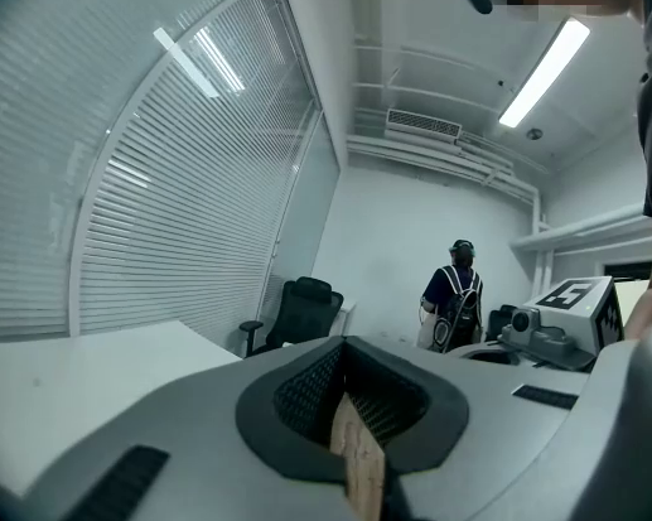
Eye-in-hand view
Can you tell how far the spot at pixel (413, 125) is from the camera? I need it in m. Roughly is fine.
around 1.73 meters
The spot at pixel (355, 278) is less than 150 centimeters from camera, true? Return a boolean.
false
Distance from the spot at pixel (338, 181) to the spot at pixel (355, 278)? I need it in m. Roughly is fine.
around 1.34 meters
